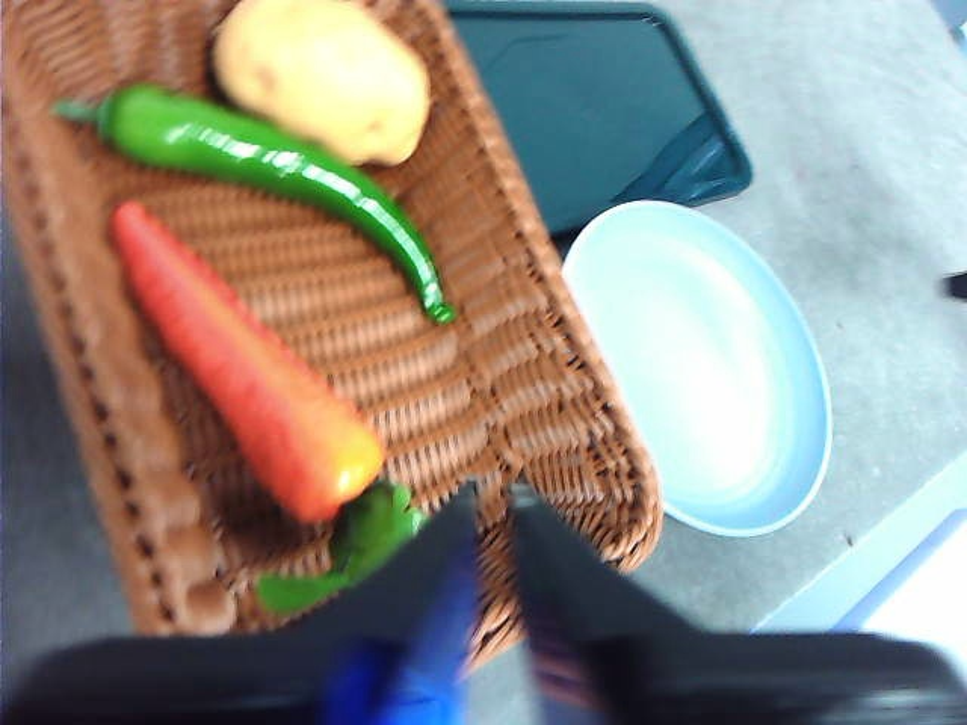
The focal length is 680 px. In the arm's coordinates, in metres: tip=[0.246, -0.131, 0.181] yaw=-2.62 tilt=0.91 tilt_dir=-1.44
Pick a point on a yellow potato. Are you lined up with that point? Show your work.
Yellow potato: pixel (321, 76)
Going straight down, the gripper lands at: (299, 624)
Offset right in the image ~ -0.031 m, ignoring height (the point only appears right of the landing spot because of the viewpoint)
Offset up in the image ~ 0.203 m
Image right, in the arm's axes = (cos(yaw), sin(yaw)) = (cos(-2.62), sin(-2.62)) = (-0.867, -0.498)
Image up, in the arm's axes = (-sin(yaw), cos(yaw)) = (0.498, -0.867)
Move = offset right * image right + offset up * image up = -0.031 * (-0.867, -0.498) + 0.203 * (0.498, -0.867) = (0.128, -0.161) m
Goal = tip + move = (0.246, -0.131) + (0.128, -0.161) = (0.374, -0.292) m
Length of the move = sqrt(0.128**2 + (-0.161)**2) = 0.206 m
Lined up (within 0.02 m)? 0.206 >= 0.02, so no
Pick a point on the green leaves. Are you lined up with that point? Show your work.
Green leaves: pixel (355, 536)
Going straight down, the gripper lands at: (299, 624)
Offset right in the image ~ 0.007 m
Offset up in the image ~ 0.024 m
Image right, in the arm's axes = (cos(yaw), sin(yaw)) = (cos(-2.62), sin(-2.62)) = (-0.867, -0.498)
Image up, in the arm's axes = (-sin(yaw), cos(yaw)) = (0.498, -0.867)
Move = offset right * image right + offset up * image up = 0.007 * (-0.867, -0.498) + 0.024 * (0.498, -0.867) = (0.006, -0.024) m
Goal = tip + move = (0.246, -0.131) + (0.006, -0.024) = (0.252, -0.155) m
Length of the move = sqrt(0.006**2 + (-0.024)**2) = 0.025 m
Lined up (within 0.02 m)? 0.025 >= 0.02, so no
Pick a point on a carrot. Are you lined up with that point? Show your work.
Carrot: pixel (244, 363)
Going straight down, the gripper lands at: (299, 624)
Offset right in the image ~ -0.039 m
Offset up in the image ~ 0.081 m
Image right, in the arm's axes = (cos(yaw), sin(yaw)) = (cos(-2.62), sin(-2.62)) = (-0.867, -0.498)
Image up, in the arm's axes = (-sin(yaw), cos(yaw)) = (0.498, -0.867)
Move = offset right * image right + offset up * image up = -0.039 * (-0.867, -0.498) + 0.081 * (0.498, -0.867) = (0.074, -0.051) m
Goal = tip + move = (0.246, -0.131) + (0.074, -0.051) = (0.320, -0.182) m
Length of the move = sqrt(0.074**2 + (-0.051)**2) = 0.090 m
Lined up (within 0.02 m)? 0.090 >= 0.02, so no
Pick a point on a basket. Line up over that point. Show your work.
Basket: pixel (582, 440)
Going straight down, the gripper lands at: (299, 624)
Offset right in the image ~ 0.103 m
Offset up in the image ~ 0.075 m
Image right, in the arm's axes = (cos(yaw), sin(yaw)) = (cos(-2.62), sin(-2.62)) = (-0.867, -0.498)
Image up, in the arm's axes = (-sin(yaw), cos(yaw)) = (0.498, -0.867)
Move = offset right * image right + offset up * image up = 0.103 * (-0.867, -0.498) + 0.075 * (0.498, -0.867) = (-0.052, -0.116) m
Goal = tip + move = (0.246, -0.131) + (-0.052, -0.116) = (0.194, -0.247) m
Length of the move = sqrt((-0.052)**2 + (-0.116)**2) = 0.127 m
Already lined up (within 0.02 m)? 0.127 >= 0.02, so no
